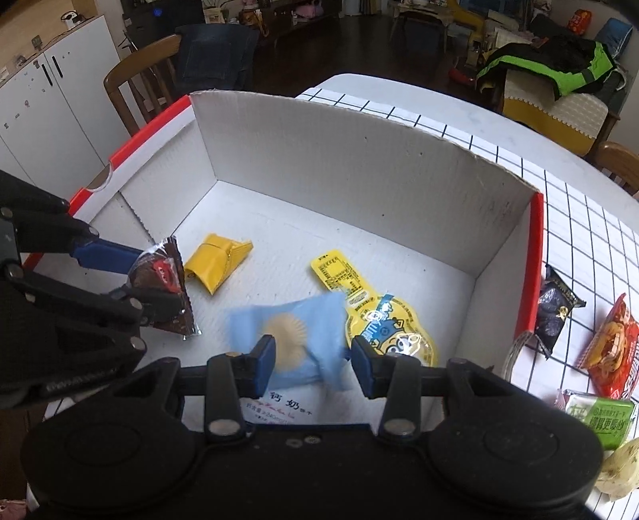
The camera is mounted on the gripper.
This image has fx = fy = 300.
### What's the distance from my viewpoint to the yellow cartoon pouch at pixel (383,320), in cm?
about 20.0 cm

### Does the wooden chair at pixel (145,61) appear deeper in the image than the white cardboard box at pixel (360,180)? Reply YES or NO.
YES

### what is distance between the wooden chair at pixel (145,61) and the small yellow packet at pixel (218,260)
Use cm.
about 92.2 cm

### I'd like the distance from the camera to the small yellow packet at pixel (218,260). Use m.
about 0.219 m

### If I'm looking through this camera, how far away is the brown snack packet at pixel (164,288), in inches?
about 6.2 in

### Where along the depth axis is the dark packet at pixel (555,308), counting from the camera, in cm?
about 17.8 cm

